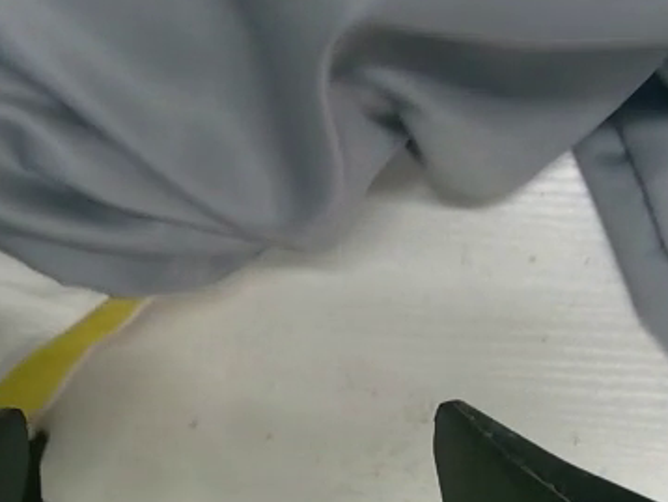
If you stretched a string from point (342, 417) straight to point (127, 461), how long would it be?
3.8 inches
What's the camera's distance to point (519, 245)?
10.4 inches
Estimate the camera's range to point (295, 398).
11.1 inches
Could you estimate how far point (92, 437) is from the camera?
11.9 inches
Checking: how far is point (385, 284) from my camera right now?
10.8 inches
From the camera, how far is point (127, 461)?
11.7 inches
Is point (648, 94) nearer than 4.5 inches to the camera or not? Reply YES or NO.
NO
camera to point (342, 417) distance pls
11.0 inches
